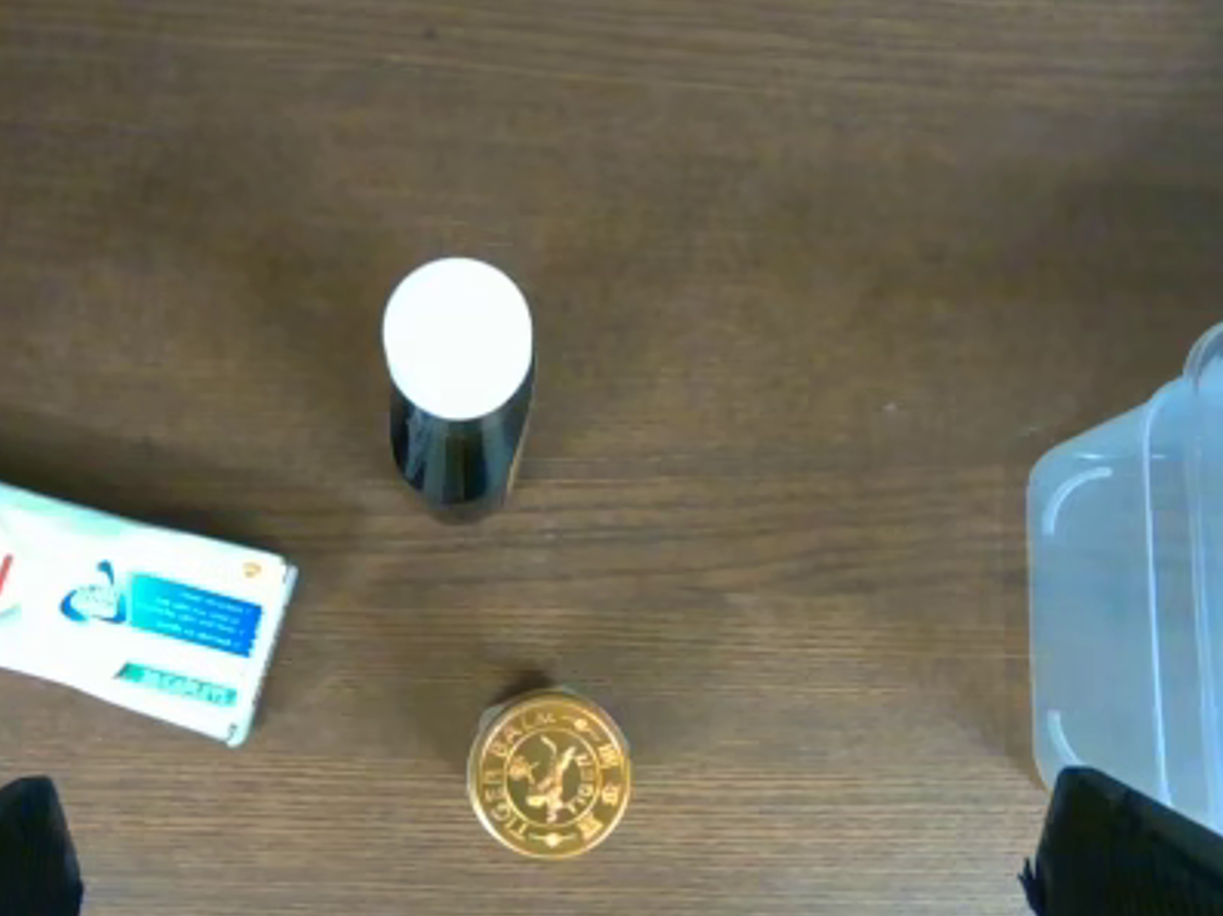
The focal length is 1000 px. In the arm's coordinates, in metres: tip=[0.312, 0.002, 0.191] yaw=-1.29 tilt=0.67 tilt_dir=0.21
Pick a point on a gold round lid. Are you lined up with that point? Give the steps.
Gold round lid: at (551, 754)
Going straight down, the gripper lands at: (523, 747)
Offset right in the picture ~ 0.008 m
Offset up in the picture ~ -0.002 m
Picture right, in the arm's axes = (cos(yaw), sin(yaw)) = (cos(-1.29), sin(-1.29)) = (0.277, -0.961)
Picture up, in the arm's axes = (-sin(yaw), cos(yaw)) = (0.961, 0.277)
Move = offset right * picture right + offset up * picture up = 0.008 * (0.277, -0.961) + (-0.002) * (0.961, 0.277) = (0.000, -0.008) m
Goal = tip + move = (0.312, 0.002) + (0.000, -0.008) = (0.312, -0.006) m
Length of the move = sqrt(0.000**2 + (-0.008)**2) = 0.008 m
Lined up (within 0.02 m)? 0.008 < 0.02, so yes
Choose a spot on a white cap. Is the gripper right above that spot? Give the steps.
White cap: at (456, 308)
Going straight down, the gripper lands at: (523, 747)
Offset right in the picture ~ -0.016 m
Offset up in the picture ~ 0.088 m
Picture right, in the arm's axes = (cos(yaw), sin(yaw)) = (cos(-1.29), sin(-1.29)) = (0.277, -0.961)
Picture up, in the arm's axes = (-sin(yaw), cos(yaw)) = (0.961, 0.277)
Move = offset right * picture right + offset up * picture up = -0.016 * (0.277, -0.961) + 0.088 * (0.961, 0.277) = (0.080, 0.040) m
Goal = tip + move = (0.312, 0.002) + (0.080, 0.040) = (0.392, 0.042) m
Length of the move = sqrt(0.080**2 + 0.040**2) = 0.089 m
Lined up (within 0.02 m)? 0.089 >= 0.02, so no
